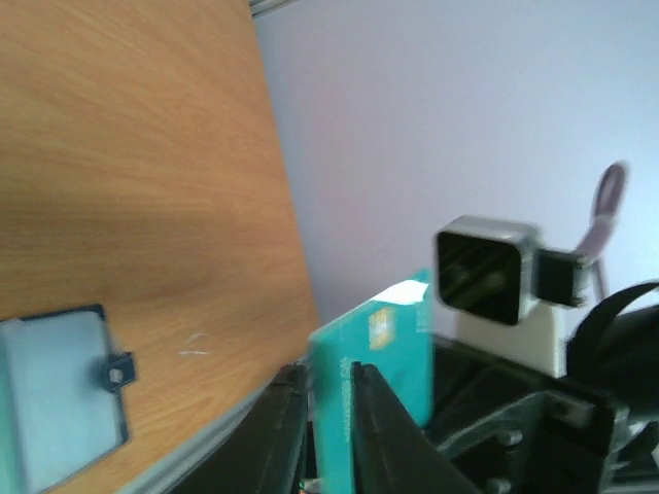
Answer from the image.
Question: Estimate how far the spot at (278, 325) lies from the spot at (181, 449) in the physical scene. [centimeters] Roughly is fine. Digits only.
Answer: 25

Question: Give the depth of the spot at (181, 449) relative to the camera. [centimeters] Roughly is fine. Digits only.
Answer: 35

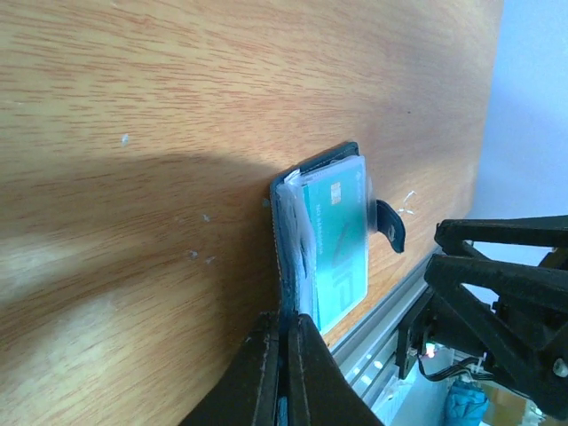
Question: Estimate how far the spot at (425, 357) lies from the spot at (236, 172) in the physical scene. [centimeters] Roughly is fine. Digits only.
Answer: 43

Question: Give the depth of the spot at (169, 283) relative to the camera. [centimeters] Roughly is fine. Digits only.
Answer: 12

